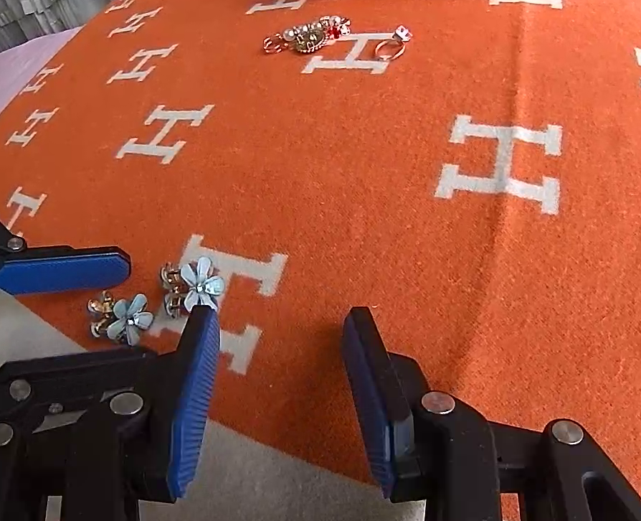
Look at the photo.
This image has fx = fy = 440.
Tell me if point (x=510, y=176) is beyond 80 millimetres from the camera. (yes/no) yes
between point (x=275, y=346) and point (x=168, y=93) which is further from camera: Comparing point (x=275, y=346) with point (x=168, y=93), the object at greater depth is point (x=168, y=93).
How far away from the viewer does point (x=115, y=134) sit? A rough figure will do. The camera sees point (x=115, y=134) at a depth of 253 millimetres.
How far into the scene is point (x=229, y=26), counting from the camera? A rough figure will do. Judging by eye, point (x=229, y=26) is 294 millimetres from the camera.
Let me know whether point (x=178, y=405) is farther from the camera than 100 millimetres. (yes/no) no
